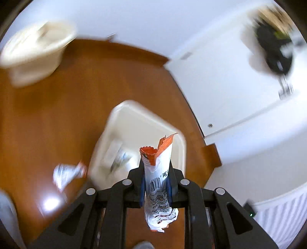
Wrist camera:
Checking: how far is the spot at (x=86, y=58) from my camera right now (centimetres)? 54.1 centimetres
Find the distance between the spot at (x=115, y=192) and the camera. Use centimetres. 6.5 centimetres
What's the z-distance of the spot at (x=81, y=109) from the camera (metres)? 0.443 metres
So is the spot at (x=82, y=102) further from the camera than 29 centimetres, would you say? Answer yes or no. yes
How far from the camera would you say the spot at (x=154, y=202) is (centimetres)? 8.4 centimetres
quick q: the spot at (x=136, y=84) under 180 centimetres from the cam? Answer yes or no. yes
